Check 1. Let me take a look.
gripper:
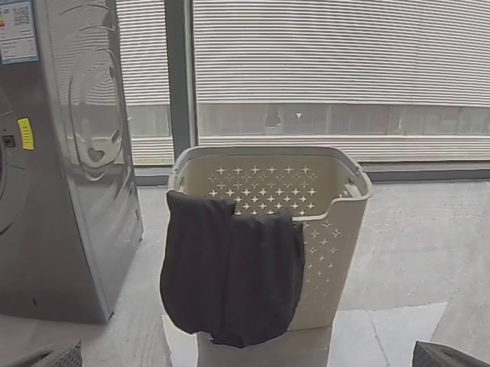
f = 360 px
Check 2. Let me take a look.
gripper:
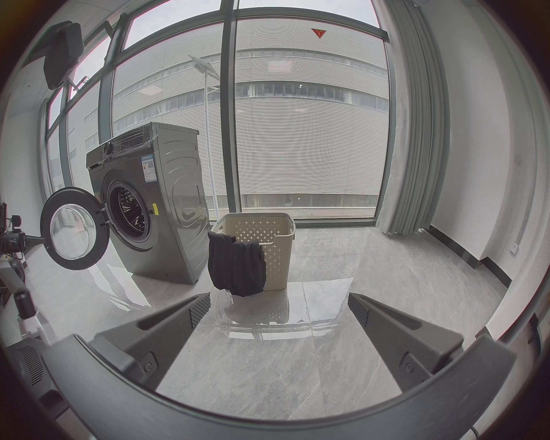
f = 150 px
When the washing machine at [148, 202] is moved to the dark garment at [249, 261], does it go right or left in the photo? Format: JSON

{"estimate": "right"}

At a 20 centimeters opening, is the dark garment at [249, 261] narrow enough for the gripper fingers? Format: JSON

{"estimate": true}

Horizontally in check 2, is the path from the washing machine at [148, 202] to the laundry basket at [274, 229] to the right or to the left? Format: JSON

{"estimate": "right"}

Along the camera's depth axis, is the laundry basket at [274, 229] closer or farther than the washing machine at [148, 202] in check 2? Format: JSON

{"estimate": "farther"}

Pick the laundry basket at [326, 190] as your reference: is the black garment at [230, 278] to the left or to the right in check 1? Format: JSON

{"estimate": "left"}

